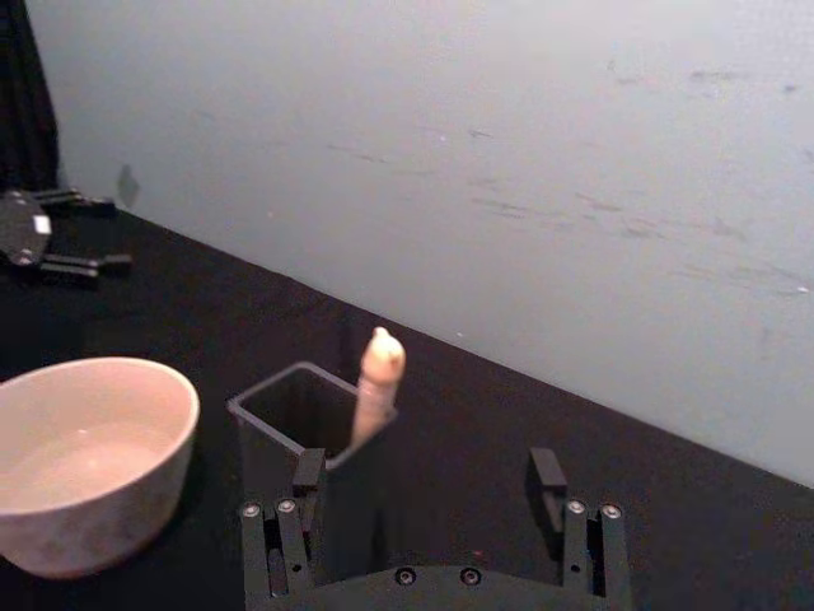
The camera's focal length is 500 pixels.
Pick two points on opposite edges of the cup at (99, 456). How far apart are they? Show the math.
Actual size ~ 13.3 cm
Opposite edges: (99, 358), (99, 570)
Size in the image = 570 - 358 = 212 px
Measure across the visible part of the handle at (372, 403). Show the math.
Actual size ~ 2.0 cm
Opposite edges: (356, 398), (396, 411)
Size in the image = sqrt((396 - 356)**2 + (411 - 398)**2) = 42 px
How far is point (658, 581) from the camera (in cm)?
31.2
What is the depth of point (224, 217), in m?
0.702
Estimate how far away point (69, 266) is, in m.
0.369
